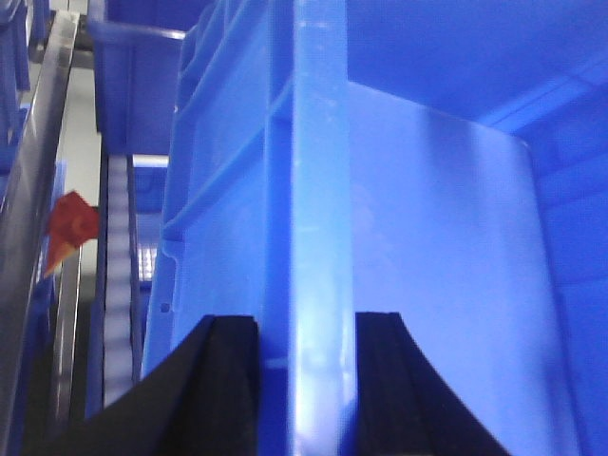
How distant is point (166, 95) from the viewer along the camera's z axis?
526 millimetres

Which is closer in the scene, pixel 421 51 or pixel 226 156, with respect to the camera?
pixel 226 156

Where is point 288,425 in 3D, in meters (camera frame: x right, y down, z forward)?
(-0.001, 0.040, 0.087)

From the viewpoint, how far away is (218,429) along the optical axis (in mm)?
75

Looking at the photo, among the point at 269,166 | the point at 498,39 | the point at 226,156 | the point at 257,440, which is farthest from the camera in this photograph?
the point at 498,39

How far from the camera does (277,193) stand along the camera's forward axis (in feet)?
0.411

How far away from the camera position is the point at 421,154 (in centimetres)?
35.4

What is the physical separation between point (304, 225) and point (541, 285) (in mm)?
334

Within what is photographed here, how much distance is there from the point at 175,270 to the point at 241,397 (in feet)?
0.499

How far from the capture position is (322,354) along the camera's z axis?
8.9cm

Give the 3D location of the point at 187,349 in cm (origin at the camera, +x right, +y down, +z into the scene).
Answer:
(-2.1, 2.8, 9.2)

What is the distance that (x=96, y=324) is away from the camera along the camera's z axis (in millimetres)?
451

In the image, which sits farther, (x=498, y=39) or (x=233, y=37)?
(x=498, y=39)

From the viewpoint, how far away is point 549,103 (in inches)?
14.18

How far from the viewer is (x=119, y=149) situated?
597 millimetres

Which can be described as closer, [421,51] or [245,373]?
[245,373]

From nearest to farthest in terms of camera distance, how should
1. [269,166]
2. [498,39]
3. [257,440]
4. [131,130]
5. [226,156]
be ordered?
[257,440] < [269,166] < [226,156] < [498,39] < [131,130]

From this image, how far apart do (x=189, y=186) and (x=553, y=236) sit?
29.6cm

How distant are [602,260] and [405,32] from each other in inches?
8.42

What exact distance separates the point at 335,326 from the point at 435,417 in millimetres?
26

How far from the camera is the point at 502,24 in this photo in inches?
11.23

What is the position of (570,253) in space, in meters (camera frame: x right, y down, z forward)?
(0.213, 0.035, 0.363)

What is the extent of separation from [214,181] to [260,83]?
41mm
